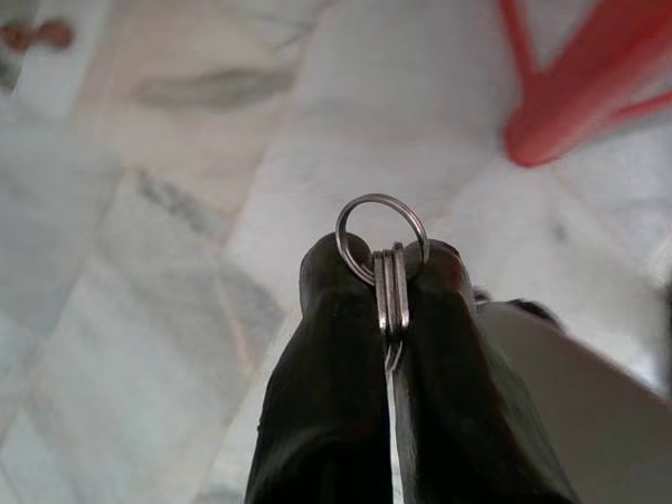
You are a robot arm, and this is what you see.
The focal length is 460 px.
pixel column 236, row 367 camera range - 652 mm
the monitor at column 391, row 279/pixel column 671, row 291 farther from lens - not found
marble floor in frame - Y
